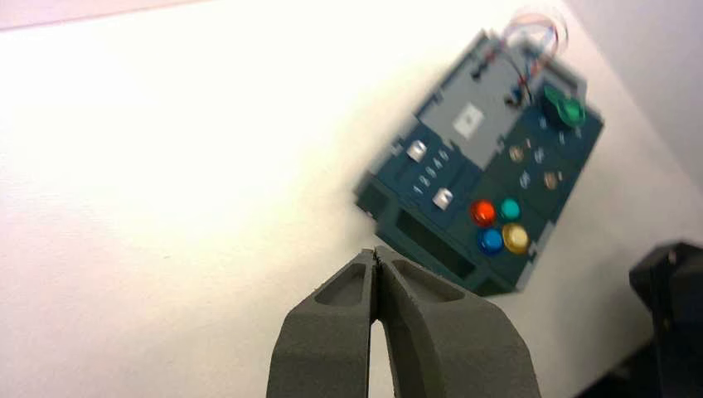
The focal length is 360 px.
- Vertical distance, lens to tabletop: 44.4 cm
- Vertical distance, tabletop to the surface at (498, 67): 8.6 cm
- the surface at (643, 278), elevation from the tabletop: 9.9 cm
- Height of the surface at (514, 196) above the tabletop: 8.5 cm
